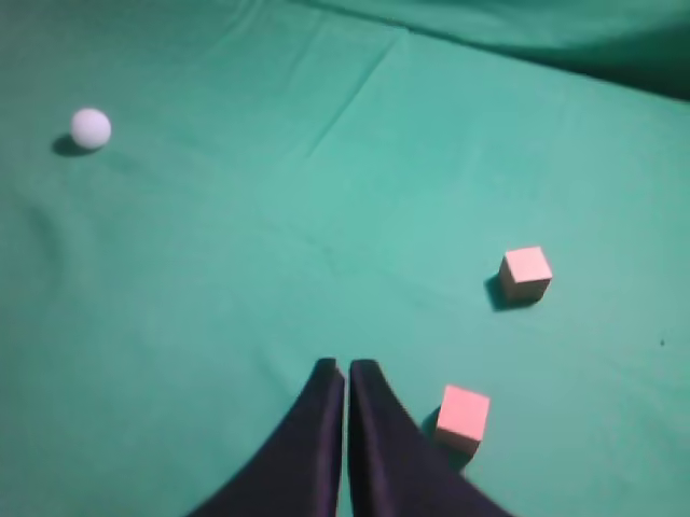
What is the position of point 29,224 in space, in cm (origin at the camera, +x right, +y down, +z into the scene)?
(-31.5, -1.4, 52.8)

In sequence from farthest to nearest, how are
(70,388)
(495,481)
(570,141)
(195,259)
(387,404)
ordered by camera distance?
1. (570,141)
2. (195,259)
3. (70,388)
4. (495,481)
5. (387,404)

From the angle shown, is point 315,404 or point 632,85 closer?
point 315,404

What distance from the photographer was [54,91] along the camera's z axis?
0.67m

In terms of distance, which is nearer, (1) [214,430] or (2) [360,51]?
(1) [214,430]

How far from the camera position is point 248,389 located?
0.41 metres

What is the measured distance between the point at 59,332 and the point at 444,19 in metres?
0.58

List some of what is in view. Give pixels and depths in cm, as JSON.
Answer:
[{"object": "cloth", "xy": [356, 86], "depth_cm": 65.5}]

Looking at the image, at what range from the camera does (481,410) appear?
36.0 cm

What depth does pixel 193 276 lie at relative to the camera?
48.0 centimetres

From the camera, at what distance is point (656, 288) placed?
17.82 inches

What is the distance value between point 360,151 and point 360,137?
0.02 meters

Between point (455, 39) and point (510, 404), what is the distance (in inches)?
19.73

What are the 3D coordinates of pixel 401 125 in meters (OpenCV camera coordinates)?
(0.062, -0.130, 0.603)

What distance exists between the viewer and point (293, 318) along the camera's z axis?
447 millimetres

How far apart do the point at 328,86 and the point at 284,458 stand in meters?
0.62

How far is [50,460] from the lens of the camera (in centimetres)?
38.0

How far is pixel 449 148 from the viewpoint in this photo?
576 mm
